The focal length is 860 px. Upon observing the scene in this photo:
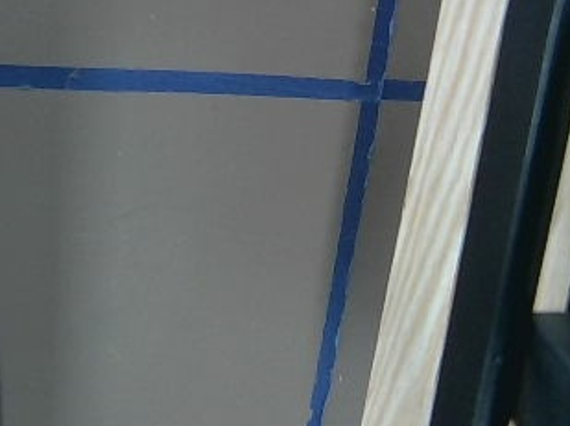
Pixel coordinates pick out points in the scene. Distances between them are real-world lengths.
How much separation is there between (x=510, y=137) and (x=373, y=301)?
0.326 metres

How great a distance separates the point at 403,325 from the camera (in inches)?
9.63

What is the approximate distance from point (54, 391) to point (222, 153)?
13.9cm

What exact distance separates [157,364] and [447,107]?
0.249 m

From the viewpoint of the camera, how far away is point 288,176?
408mm

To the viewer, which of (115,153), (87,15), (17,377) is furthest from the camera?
(17,377)

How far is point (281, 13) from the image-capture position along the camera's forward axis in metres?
0.376

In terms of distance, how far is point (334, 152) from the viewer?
41.1 centimetres

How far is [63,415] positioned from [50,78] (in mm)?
167

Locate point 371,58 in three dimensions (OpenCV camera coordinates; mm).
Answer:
(40, -71, 399)

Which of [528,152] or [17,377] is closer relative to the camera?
[528,152]

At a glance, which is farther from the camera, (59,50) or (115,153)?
(115,153)

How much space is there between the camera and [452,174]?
0.713ft

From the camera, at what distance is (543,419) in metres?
0.141

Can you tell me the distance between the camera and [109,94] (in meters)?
0.363

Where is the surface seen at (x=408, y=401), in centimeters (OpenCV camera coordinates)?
(3.3, 5.0, 24.4)

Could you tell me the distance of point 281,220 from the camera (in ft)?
1.366

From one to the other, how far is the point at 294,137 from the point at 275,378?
129 mm

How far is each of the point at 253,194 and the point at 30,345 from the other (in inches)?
4.91

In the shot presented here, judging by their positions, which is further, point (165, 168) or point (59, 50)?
point (165, 168)

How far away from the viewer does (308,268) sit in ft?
1.417

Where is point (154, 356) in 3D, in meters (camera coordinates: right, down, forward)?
(-0.063, 0.069, 0.421)

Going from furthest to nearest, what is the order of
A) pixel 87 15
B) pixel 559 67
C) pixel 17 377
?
pixel 17 377
pixel 87 15
pixel 559 67
